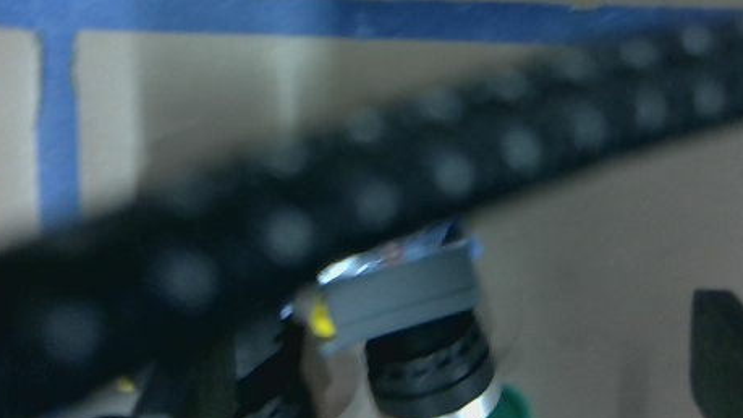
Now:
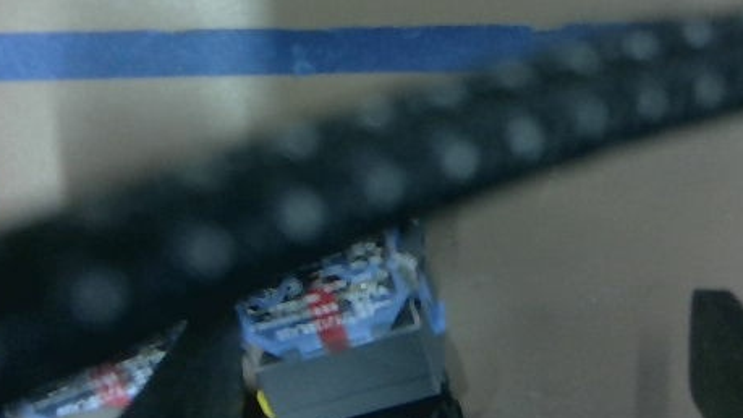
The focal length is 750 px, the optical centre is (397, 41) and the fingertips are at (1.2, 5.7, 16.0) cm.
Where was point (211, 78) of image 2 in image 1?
[285, 37]
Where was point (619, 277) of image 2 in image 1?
[636, 243]
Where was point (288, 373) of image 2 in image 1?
[351, 285]
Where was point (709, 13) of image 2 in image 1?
[726, 11]
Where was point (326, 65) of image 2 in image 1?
[385, 31]
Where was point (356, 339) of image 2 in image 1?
[411, 254]
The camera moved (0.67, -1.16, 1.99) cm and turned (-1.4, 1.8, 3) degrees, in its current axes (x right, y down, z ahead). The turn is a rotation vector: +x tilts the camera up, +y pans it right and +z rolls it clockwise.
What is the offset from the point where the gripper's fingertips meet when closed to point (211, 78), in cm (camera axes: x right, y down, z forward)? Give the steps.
Match in image 1: (285, 37)
Lens distortion: small
Corrected for the turn = (285, 37) rotated by (1.4, -1.8, -3) degrees = (260, 25)
Disparity in y = 25 - 78 = -53 px
Pixels from centre = 25 - 41 = -16 px
Depth = (focal length * move down - pixels from centre * move ahead) / disparity = (750 * (-1.16) - (-16) * 1.99) / (-53) = (-870 - (-31.84)) / (-53) = -838.16 / (-53) = 15.8 cm
Right of the camera = (x - centre x) * depth / focal length = (211 - 397) * 15.8 / 750 = -3.9 cm
Down from the camera = (y - centre y) * depth / focal length = (78 - 41) * 15.8 / 750 = 0.8 cm
From the fingertips = (right, down, depth) - fingertips = (-3.9, 0.8, 15.8) - (1.2, 5.7, 16.0) = (-5.1, -4.9, -0.2) cm
Between the fingers? no
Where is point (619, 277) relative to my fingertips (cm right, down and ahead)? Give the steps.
Match in image 1: (636, 243)
Lens distortion: small
Corrected for the turn = (636, 243) rotated by (1.4, -1.8, -3) degrees = (619, 210)
Disparity in y = 210 - 277 = -67 px
Pixels from centre = 210 - 41 = 169 px
Depth = (focal length * move down - pixels from centre * move ahead) / disparity = (750 * (-1.16) - 169 * 1.99) / (-67) = (-870 - 336.31) / (-67) = -1206.31 / (-67) = 18.0 cm
Right of the camera = (x - centre x) * depth / focal length = (619 - 397) * 18.0 / 750 = 5.3 cm
Down from the camera = (y - centre y) * depth / focal length = (277 - 41) * 18.0 / 750 = 5.7 cm
From the fingertips = (right, down, depth) - fingertips = (5.3, 5.7, 18.0) - (1.2, 5.7, 16.0) = (4.1, 0.0, 2.0) cm
Between the fingers? no
